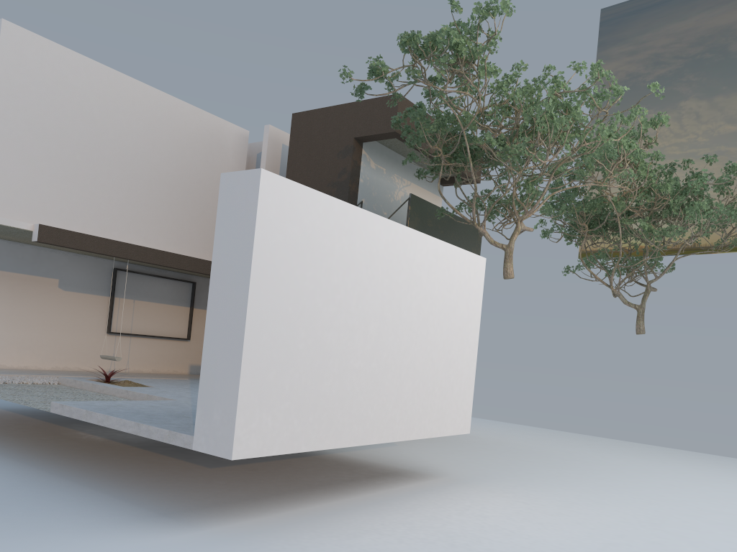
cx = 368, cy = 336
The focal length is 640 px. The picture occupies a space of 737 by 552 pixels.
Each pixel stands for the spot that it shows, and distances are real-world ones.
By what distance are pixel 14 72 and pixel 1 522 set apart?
8802 mm

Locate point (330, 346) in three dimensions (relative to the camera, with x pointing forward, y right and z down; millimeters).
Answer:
(5985, -356, 102)

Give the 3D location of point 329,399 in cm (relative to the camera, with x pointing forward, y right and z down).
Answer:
(602, -37, 60)

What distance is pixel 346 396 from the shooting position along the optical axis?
6234 millimetres

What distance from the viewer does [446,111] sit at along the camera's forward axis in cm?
1085

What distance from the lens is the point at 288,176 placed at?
1350cm

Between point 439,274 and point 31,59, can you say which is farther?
point 31,59

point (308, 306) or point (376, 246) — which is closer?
point (308, 306)

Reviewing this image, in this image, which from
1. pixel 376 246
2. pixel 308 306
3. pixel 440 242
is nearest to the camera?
pixel 308 306

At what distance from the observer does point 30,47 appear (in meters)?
10.9

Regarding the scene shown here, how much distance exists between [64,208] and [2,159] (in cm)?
127

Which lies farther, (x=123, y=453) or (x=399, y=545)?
(x=123, y=453)

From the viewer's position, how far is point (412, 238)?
7.00 m

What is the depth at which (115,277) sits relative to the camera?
1235 cm

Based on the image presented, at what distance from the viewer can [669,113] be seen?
20.4m

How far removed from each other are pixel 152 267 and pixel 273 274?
8.68 metres

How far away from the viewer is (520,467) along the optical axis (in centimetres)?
1005

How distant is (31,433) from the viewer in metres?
8.87

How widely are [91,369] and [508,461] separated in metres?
7.95

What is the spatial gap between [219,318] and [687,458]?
11519mm

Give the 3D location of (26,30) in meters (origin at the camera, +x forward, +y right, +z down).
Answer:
(10.82, -5.83, -5.21)

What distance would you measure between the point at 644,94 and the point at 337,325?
19.4m

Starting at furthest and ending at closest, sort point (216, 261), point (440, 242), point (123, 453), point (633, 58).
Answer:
1. point (633, 58)
2. point (123, 453)
3. point (440, 242)
4. point (216, 261)
